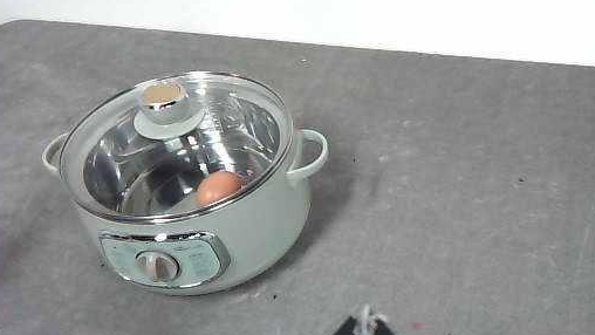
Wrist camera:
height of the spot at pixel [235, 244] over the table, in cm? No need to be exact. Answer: Approx. 8 cm.
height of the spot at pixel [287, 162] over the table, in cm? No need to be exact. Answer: Approx. 12 cm.
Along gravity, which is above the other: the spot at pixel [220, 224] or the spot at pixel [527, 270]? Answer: The spot at pixel [220, 224].
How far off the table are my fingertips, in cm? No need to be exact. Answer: Approx. 36 cm.
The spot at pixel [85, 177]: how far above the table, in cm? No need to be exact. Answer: Approx. 12 cm.
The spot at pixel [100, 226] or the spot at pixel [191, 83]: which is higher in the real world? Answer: The spot at pixel [191, 83].
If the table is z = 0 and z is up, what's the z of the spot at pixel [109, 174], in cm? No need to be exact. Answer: Approx. 10 cm.
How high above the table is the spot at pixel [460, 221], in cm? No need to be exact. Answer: Approx. 0 cm.
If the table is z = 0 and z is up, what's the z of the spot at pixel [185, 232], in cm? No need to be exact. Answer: Approx. 12 cm.
